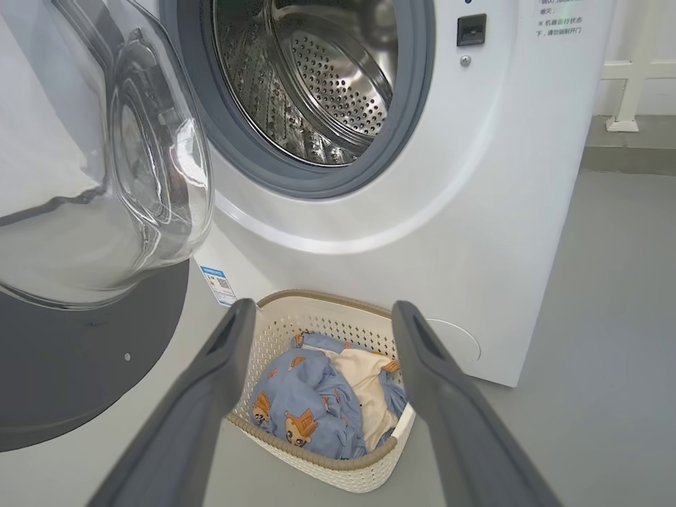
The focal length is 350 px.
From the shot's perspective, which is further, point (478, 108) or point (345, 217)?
point (345, 217)

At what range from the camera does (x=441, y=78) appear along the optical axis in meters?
0.31

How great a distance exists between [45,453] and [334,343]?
515 mm

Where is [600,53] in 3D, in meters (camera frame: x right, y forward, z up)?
(0.181, 0.249, 0.139)

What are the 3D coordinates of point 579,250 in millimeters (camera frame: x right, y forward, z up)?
(476, 727, 7)

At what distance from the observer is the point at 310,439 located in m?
0.41

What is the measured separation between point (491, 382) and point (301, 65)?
2.020 ft

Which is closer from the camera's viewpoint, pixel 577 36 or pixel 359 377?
pixel 577 36

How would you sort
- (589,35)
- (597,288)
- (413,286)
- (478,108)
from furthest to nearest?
(597,288) > (413,286) > (478,108) > (589,35)

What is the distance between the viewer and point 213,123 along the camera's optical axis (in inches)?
17.72

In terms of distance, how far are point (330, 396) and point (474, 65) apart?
0.41 m

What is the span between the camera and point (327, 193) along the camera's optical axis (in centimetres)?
45.5

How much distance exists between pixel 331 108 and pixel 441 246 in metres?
0.41

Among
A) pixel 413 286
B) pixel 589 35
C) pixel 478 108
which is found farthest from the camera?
pixel 413 286

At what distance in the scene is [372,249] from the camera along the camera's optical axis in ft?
1.49

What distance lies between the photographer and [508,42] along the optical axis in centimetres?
27.2

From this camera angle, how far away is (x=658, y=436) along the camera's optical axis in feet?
1.44

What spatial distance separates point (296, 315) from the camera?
58.3 centimetres

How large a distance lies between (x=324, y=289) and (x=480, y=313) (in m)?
0.22

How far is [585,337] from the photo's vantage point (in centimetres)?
56.7

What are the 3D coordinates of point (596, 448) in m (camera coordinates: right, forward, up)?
(0.311, 0.439, -0.236)

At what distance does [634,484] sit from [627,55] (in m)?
0.97

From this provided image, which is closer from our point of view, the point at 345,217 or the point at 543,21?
the point at 543,21
